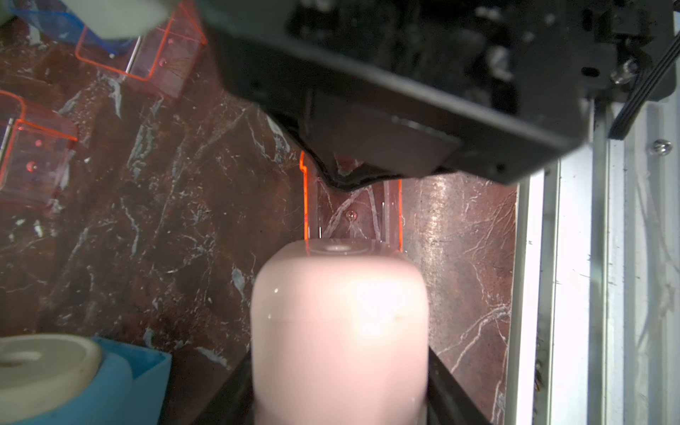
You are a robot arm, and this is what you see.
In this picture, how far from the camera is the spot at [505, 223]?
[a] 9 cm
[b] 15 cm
[b] 15 cm
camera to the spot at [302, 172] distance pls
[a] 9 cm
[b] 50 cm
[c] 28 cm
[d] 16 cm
[d] 16 cm
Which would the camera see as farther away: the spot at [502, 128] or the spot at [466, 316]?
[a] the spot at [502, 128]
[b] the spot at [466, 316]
[b] the spot at [466, 316]
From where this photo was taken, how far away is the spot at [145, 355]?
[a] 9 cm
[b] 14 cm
[b] 14 cm
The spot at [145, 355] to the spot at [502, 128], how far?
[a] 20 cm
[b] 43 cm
[a] 20 cm
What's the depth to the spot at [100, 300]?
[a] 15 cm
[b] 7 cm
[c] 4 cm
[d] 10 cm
[a] 15 cm
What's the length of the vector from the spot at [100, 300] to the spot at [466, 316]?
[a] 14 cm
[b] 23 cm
[b] 23 cm
